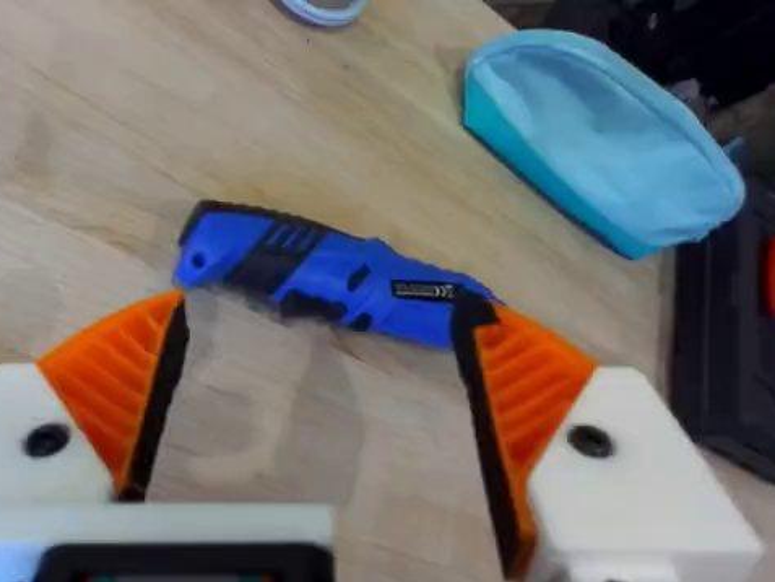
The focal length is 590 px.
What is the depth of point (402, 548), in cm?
32.6
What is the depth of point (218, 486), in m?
0.284
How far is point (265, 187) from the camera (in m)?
0.333
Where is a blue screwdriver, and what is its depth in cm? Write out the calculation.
Pixel: (333, 293)
Opposite edges: (324, 320), (349, 234)
Span in the image = sqrt((349 - 324)^2 + (320 - 234)^2) = 90 px
Real span: about 4.6 cm
Distance from the camera = focal length * real span / span in the image = 590 * 4.6 / 90 = 30.2 cm
